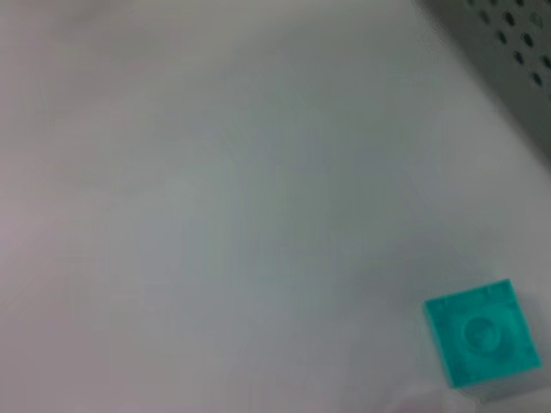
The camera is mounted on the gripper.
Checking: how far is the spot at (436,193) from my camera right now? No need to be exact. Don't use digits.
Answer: twenty-two centimetres
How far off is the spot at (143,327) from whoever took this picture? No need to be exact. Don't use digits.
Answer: twenty-two centimetres
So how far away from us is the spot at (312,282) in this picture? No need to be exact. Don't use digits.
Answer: twenty-one centimetres
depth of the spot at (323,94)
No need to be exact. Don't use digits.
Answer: twenty-four centimetres
